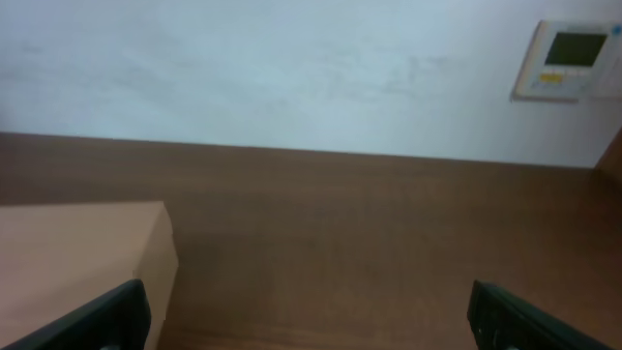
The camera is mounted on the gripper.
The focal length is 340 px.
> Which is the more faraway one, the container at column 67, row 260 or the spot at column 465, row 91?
spot at column 465, row 91
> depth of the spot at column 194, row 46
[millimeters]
581
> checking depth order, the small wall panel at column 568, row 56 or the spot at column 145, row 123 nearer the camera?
small wall panel at column 568, row 56
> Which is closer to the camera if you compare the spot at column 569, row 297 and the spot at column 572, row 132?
spot at column 569, row 297
